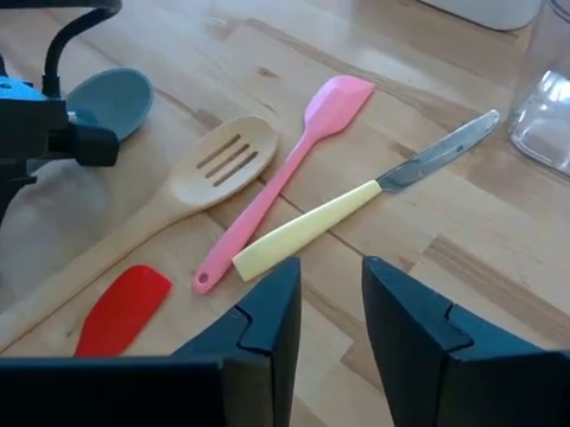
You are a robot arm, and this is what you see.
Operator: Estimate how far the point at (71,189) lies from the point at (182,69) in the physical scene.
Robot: 144 mm
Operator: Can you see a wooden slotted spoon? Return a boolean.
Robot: true
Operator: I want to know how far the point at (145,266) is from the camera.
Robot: 268 mm
